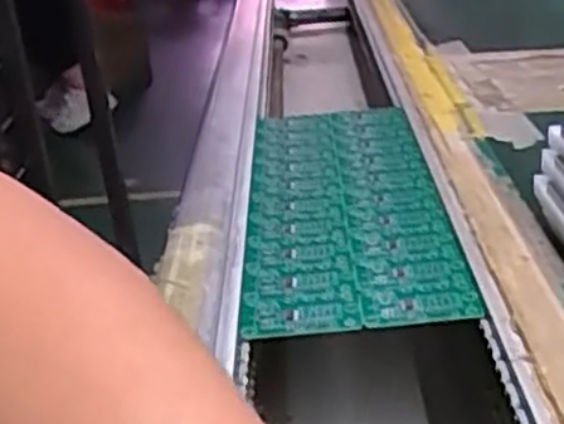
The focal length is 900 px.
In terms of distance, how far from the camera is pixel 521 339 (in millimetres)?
420

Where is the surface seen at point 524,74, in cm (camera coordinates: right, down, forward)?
(25.7, -14.6, 94.0)

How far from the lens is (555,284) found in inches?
17.99

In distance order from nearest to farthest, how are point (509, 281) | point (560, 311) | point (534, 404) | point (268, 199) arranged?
point (534, 404) < point (560, 311) < point (509, 281) < point (268, 199)

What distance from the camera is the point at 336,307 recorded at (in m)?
0.48

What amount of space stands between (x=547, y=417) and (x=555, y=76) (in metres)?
0.61

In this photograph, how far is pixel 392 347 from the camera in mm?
566

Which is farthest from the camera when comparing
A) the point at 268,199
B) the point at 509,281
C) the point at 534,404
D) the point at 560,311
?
the point at 268,199

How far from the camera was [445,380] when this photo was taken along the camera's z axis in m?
0.56

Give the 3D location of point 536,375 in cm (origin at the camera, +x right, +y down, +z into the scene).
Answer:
(11.3, 7.3, 39.1)

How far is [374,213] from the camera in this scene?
0.61 meters

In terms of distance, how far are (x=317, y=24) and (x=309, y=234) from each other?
150.1 centimetres

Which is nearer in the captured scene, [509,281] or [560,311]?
[560,311]

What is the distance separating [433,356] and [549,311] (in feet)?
0.43

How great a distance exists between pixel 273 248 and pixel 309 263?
3.3cm

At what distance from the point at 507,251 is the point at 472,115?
29.4cm

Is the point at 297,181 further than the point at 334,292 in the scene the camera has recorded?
Yes

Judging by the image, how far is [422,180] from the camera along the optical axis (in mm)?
659

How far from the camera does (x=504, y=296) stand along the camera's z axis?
1.541 feet

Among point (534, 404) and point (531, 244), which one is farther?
point (531, 244)

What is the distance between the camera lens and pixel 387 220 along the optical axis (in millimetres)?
595

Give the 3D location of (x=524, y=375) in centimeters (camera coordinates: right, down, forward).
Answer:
(10.9, 7.4, 39.8)

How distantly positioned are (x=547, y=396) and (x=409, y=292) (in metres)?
0.13
